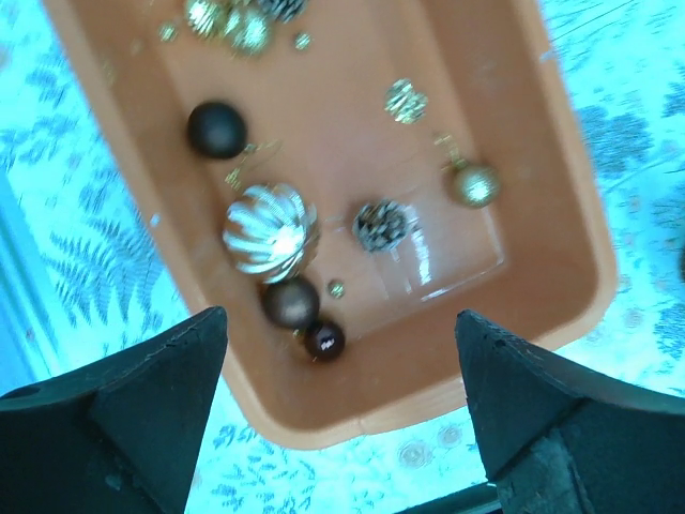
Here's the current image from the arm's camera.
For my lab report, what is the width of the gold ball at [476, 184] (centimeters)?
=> Approximately 3.7 cm.
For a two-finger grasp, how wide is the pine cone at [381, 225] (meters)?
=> Approximately 0.045 m.
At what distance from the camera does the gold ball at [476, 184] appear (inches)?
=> Approximately 13.6 in.
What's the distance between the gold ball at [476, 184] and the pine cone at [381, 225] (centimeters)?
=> Approximately 8.6 cm.
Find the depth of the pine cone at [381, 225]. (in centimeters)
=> Approximately 34.2 cm.
